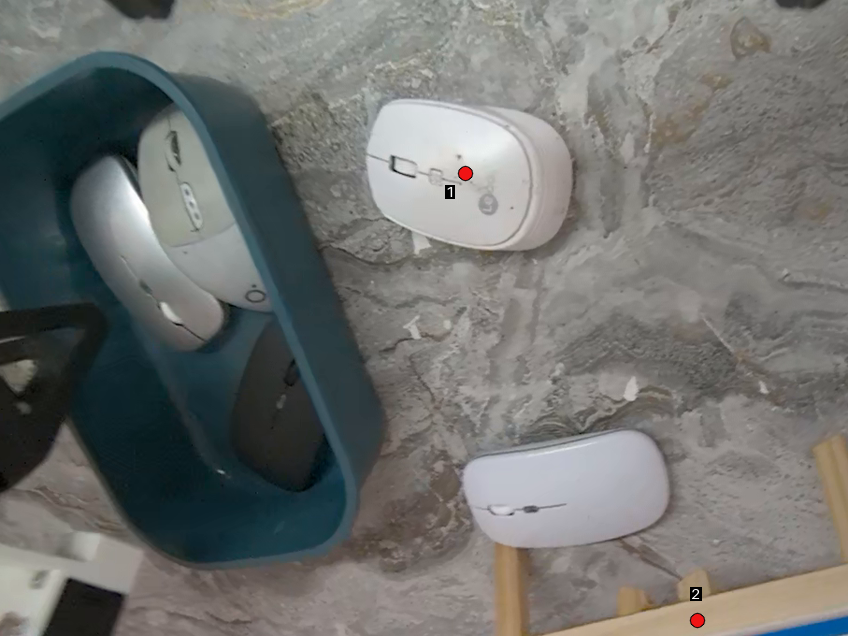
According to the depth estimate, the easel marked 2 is 25.6 cm from the camera.
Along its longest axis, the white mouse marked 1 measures 9.8 cm.
